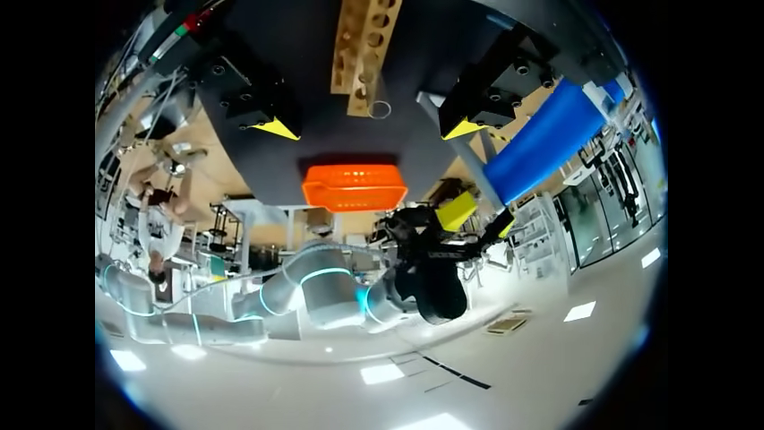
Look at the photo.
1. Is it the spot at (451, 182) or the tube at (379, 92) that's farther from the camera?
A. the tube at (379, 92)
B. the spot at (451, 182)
B
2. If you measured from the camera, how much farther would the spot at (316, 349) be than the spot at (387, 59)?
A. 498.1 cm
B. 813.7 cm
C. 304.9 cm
C
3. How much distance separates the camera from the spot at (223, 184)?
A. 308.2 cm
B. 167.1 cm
B
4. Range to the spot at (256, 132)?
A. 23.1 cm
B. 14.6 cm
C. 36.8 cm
C
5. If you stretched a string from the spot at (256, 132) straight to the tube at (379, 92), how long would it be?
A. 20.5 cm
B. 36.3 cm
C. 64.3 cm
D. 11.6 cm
B
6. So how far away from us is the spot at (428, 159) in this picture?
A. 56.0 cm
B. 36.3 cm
A
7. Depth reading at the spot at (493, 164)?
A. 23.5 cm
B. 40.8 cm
A
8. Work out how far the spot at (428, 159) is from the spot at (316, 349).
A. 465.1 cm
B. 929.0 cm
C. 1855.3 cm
A
